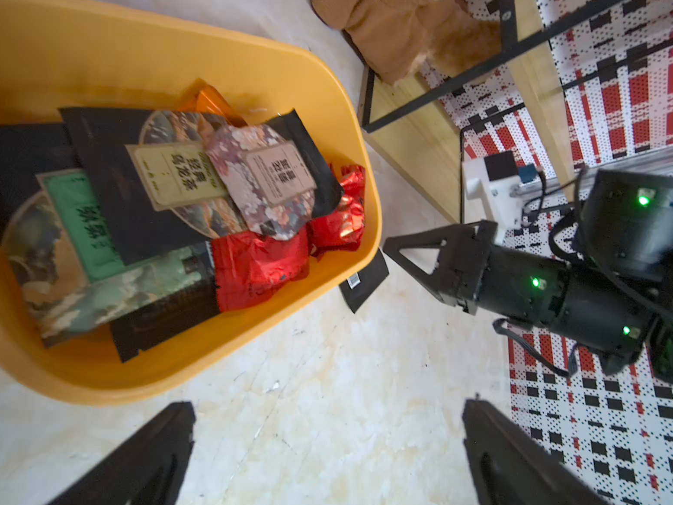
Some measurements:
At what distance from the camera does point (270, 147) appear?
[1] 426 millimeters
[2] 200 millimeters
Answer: [2] 200 millimeters
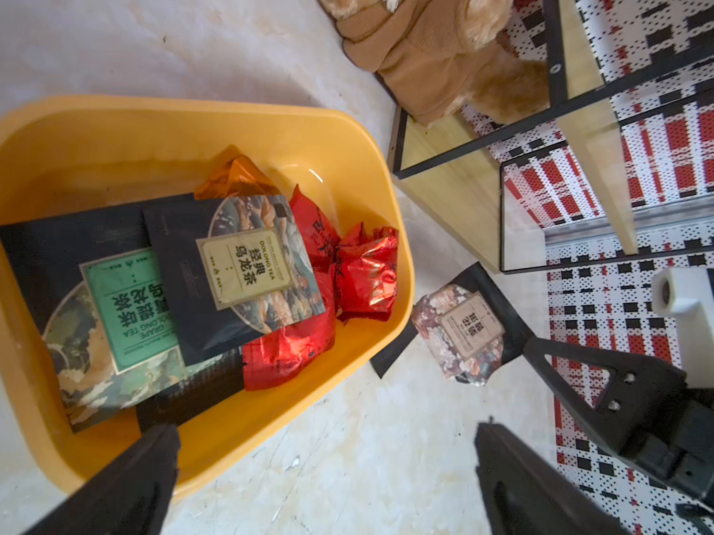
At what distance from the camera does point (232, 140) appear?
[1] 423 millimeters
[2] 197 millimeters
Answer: [2] 197 millimeters
